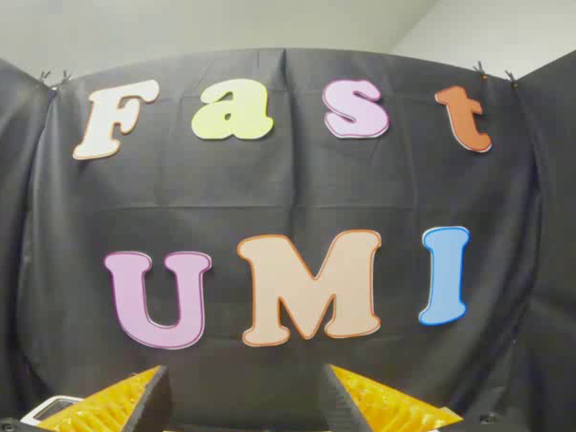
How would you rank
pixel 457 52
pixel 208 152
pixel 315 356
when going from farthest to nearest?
pixel 457 52
pixel 208 152
pixel 315 356

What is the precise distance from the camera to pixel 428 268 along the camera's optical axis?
2.495 feet

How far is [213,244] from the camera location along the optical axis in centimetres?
73.3

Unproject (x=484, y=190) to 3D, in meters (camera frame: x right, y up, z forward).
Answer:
(0.608, 0.107, 0.819)

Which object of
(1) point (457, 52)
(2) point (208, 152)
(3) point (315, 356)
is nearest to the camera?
(3) point (315, 356)

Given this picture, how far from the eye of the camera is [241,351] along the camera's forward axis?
687 millimetres

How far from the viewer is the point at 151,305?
0.696 metres

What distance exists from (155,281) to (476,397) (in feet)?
3.661

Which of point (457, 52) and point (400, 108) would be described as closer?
point (400, 108)

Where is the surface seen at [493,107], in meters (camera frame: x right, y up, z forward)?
(0.772, 0.479, 0.895)

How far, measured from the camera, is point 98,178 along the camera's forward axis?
763 millimetres

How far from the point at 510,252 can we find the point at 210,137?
3.190ft

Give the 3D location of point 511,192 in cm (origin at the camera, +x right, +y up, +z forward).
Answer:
(74.4, 11.3, 82.9)

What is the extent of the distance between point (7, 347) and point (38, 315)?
0.181 metres

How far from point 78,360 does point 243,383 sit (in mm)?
491

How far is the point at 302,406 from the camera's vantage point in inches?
26.25

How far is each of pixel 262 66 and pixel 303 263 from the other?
684 mm

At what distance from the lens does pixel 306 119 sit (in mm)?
820

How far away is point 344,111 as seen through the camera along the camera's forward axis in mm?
836

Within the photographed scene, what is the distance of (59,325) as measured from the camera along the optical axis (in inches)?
26.01

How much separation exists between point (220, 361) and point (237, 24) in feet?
5.876

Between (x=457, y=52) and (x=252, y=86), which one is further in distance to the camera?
(x=457, y=52)

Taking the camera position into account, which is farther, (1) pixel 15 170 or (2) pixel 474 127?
(2) pixel 474 127
